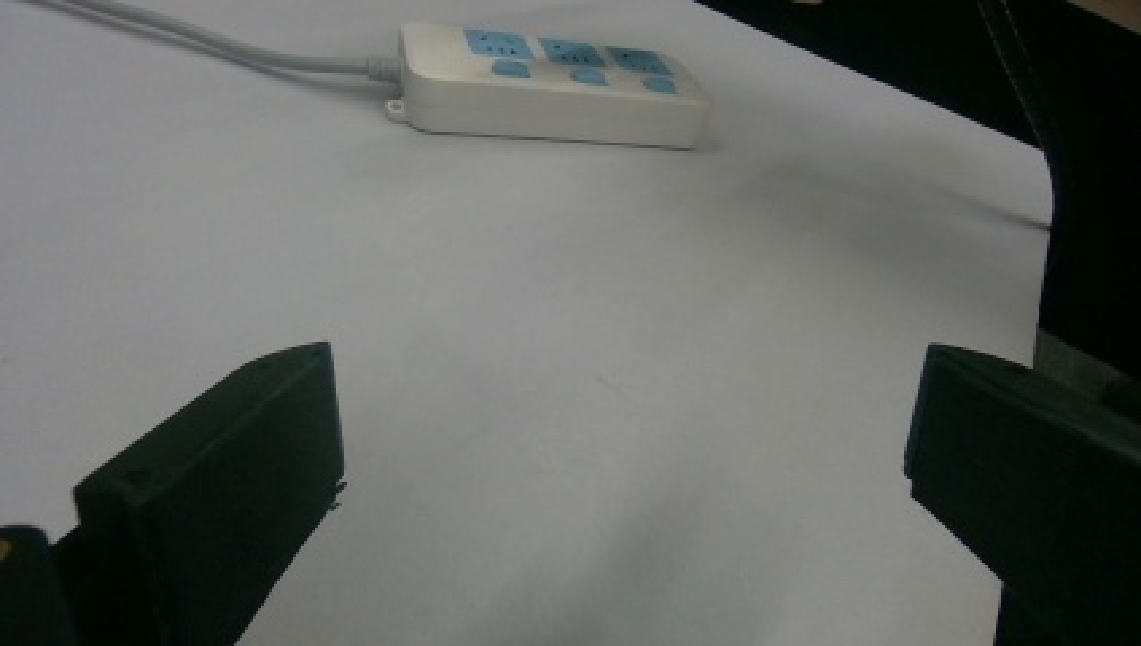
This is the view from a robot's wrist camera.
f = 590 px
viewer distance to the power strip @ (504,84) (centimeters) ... 28.1
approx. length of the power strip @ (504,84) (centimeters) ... 16.5
